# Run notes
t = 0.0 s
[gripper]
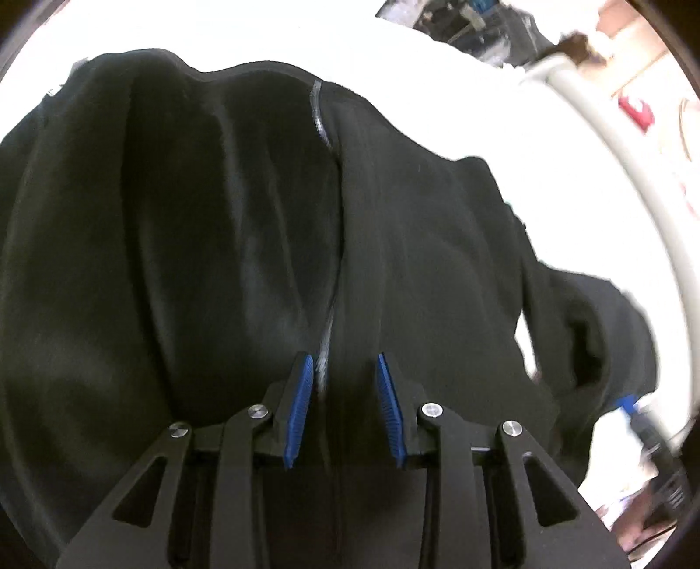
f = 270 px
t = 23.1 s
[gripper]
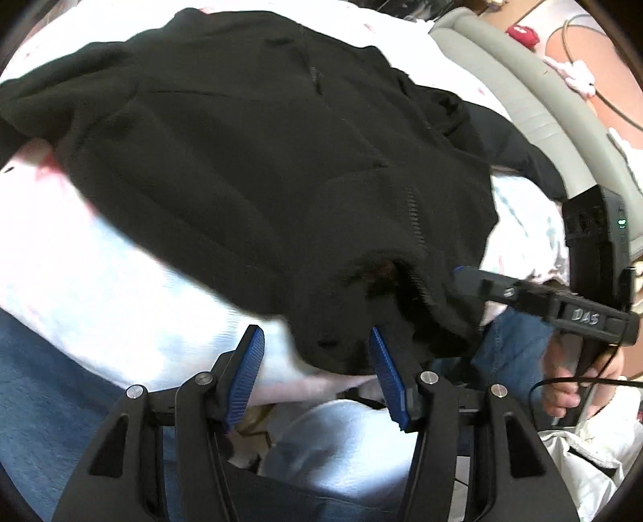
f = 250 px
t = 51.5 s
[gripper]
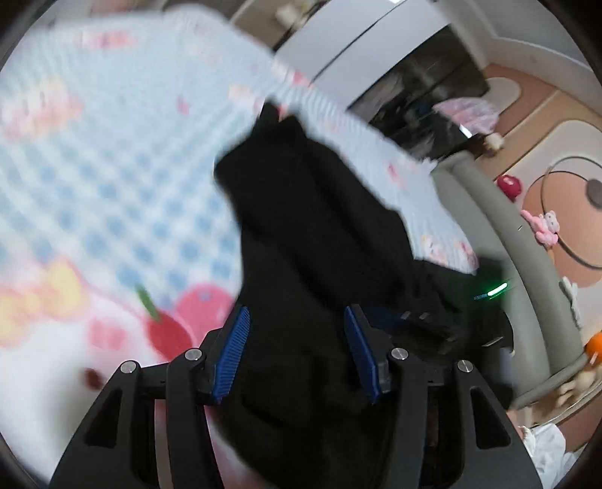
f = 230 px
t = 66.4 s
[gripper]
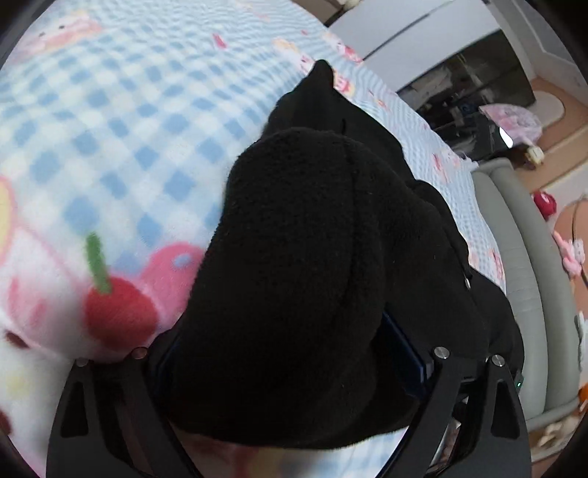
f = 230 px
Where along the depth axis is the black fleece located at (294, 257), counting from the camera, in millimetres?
about 75 millimeters
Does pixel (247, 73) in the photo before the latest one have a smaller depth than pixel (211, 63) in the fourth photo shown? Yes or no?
no
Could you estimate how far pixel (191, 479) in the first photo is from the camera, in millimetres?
about 53 millimeters
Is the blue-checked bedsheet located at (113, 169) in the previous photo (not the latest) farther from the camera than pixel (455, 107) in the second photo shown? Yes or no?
no
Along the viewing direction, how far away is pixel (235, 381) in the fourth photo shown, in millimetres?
about 67 millimeters
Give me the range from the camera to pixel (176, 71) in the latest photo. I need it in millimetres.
about 141 millimeters
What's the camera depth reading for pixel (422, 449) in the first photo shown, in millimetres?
about 66 millimeters
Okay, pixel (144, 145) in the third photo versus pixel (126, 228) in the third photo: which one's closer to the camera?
pixel (126, 228) in the third photo
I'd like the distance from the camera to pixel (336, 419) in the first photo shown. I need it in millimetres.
about 118 millimeters
